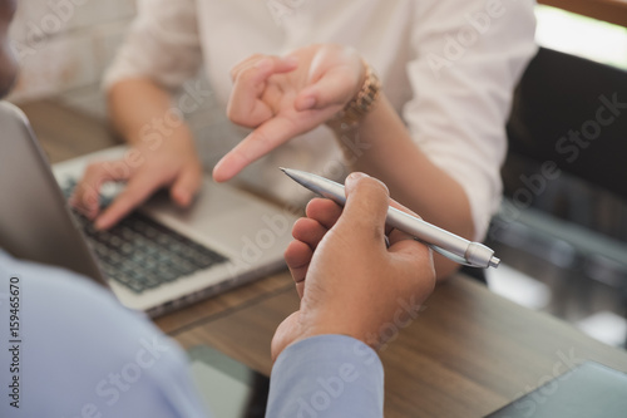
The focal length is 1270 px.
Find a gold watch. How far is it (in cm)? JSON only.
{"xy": [359, 102], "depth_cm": 99.5}
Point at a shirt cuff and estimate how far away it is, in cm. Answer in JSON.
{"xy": [326, 379], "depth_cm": 70.9}
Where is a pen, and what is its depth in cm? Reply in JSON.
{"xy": [406, 225], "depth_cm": 76.7}
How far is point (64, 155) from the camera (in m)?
1.362
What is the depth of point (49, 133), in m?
1.424
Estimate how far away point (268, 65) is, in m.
0.952
